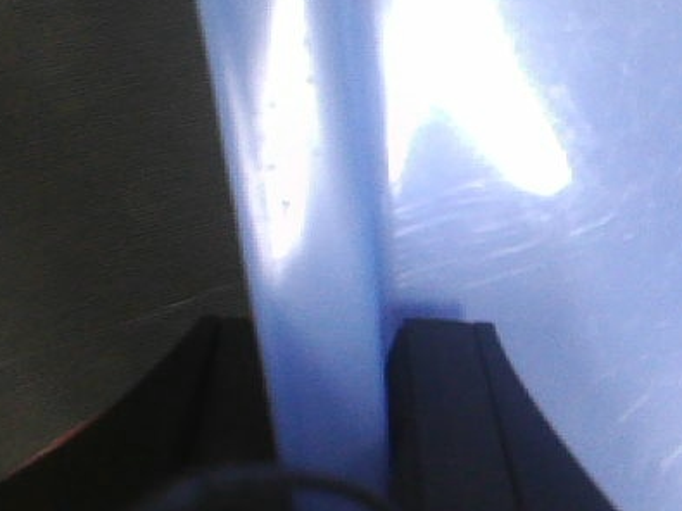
greater camera distance (the spot at 197,422, the spot at 677,246) - The spot at 677,246
the spot at 530,413 observed depth - 9 cm
camera-to-blue tray at 658,166 distance - 13 cm
